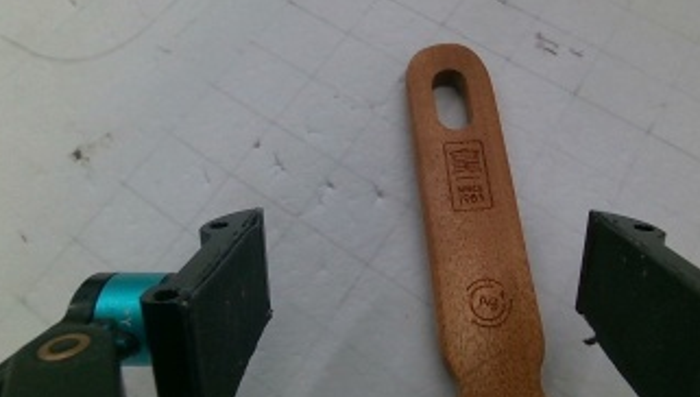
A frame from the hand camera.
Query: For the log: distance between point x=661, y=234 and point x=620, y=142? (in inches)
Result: Just about 2.5 inches.
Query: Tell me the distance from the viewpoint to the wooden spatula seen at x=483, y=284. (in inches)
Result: Estimated at 4.4 inches.
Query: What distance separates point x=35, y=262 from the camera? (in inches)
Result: Point x=35, y=262 sits about 5.2 inches away.
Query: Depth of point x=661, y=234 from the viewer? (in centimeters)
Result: 8.1 centimeters from the camera.
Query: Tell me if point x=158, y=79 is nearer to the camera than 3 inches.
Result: No.
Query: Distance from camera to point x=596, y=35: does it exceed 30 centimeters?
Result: No.
